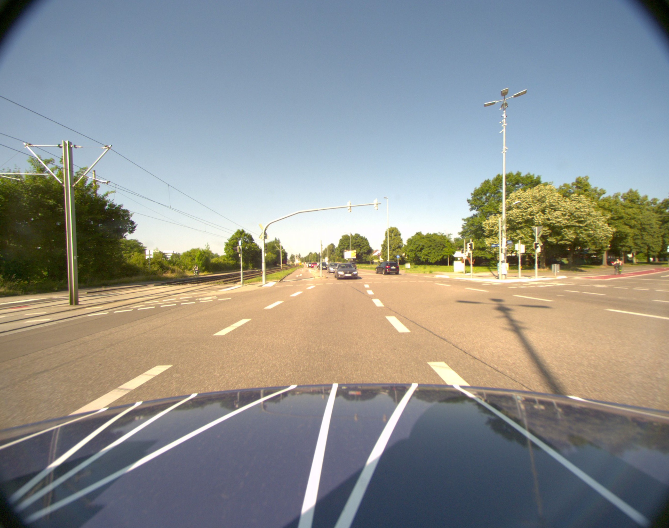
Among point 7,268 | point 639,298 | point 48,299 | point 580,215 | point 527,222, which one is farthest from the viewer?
point 527,222

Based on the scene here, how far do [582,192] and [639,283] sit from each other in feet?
92.4

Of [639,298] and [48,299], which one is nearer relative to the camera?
[639,298]

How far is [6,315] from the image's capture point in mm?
9237

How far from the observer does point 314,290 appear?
1369 centimetres

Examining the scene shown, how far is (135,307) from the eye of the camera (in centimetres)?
1037

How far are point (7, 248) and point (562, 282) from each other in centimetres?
3986

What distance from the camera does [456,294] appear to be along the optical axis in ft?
37.4

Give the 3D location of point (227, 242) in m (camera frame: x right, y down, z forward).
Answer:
(-27.21, -5.93, 59.14)

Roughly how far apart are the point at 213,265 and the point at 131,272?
67.2 feet

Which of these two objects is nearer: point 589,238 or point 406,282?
point 406,282

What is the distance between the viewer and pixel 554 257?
5763 centimetres

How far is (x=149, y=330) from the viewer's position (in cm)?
631

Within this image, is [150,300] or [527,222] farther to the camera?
[527,222]

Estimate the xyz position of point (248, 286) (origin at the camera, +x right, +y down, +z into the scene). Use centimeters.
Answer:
(-697, 155, 1868)

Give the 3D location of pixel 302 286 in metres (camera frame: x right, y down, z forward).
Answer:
(-2.32, 1.38, 16.08)

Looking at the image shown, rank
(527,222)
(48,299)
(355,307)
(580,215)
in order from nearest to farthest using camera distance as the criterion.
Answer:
(355,307), (48,299), (580,215), (527,222)

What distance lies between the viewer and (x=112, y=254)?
25.0 m

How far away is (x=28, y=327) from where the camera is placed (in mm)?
7311

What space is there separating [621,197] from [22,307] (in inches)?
3148

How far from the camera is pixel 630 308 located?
7899mm

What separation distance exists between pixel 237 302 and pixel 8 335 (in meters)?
6.14

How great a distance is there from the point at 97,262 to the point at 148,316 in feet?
70.9
